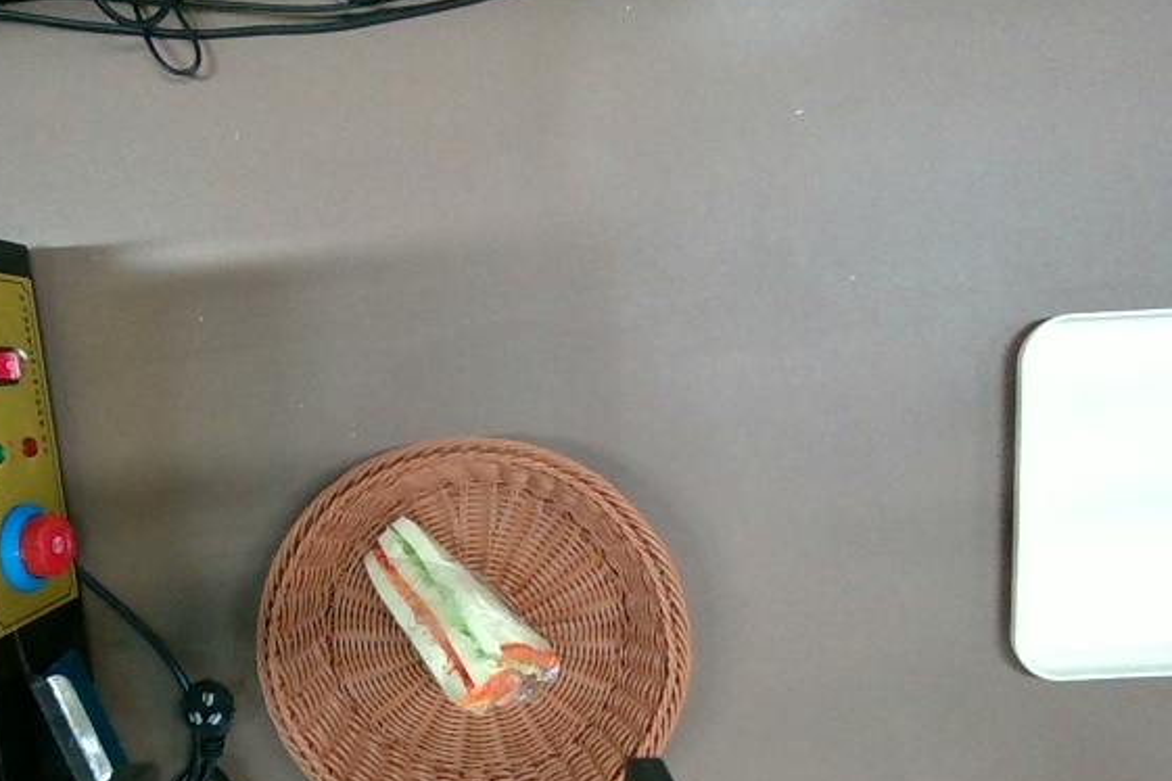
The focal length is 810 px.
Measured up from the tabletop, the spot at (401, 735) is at 2.0 centimeters.
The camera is 59.2 centimeters above the tabletop.
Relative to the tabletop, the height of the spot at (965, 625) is 0.0 centimeters.
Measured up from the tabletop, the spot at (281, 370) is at 0.0 centimeters.
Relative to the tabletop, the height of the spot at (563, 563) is 1.7 centimeters.
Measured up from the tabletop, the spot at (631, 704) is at 3.5 centimeters.
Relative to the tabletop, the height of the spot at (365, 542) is 2.0 centimeters.
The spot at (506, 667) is 10.5 centimeters above the tabletop.
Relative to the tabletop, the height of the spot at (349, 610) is 1.6 centimeters.
